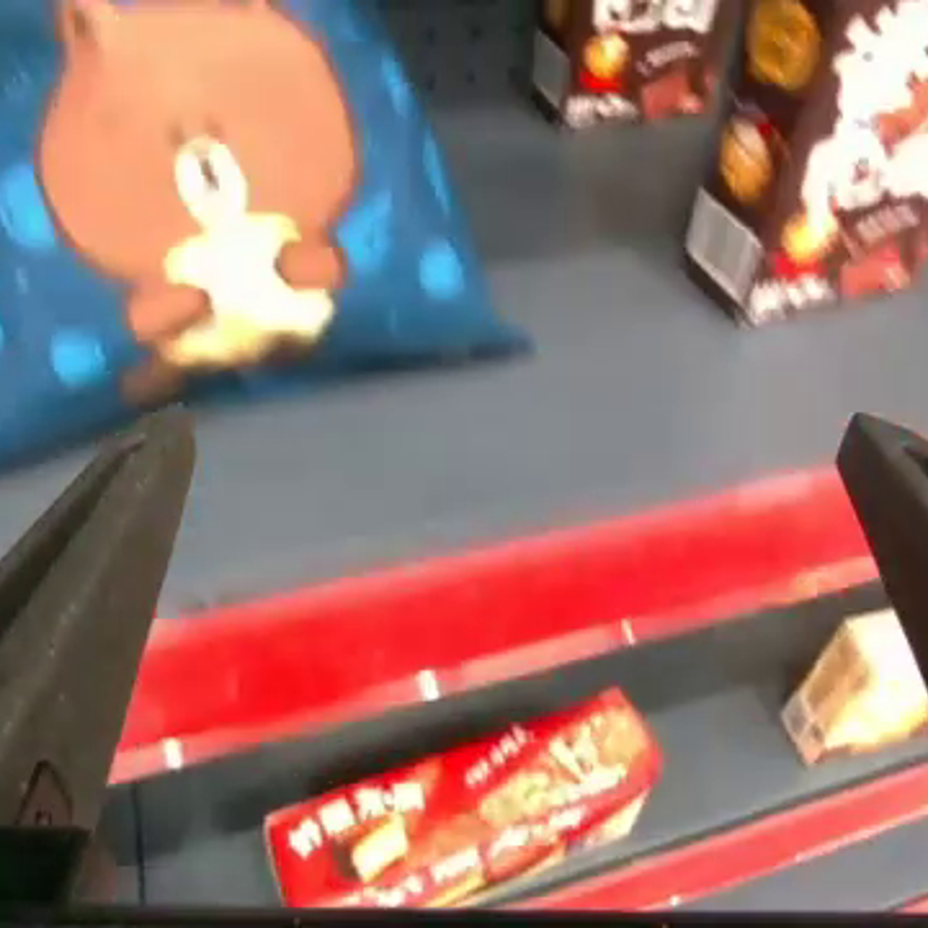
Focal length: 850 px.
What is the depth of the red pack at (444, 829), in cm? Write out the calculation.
Physical size ≈ 23.4 cm
Endpoints: (283, 888), (658, 752)
Apparent size = √((658 - 283)² + (888 - 752)²) = 399 px
Depth = focal length · physical size / apparent size = 850 · 23.4 / 399 = 49.8 cm
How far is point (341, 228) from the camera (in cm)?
24.3
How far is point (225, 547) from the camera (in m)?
0.248
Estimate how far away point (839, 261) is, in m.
0.323
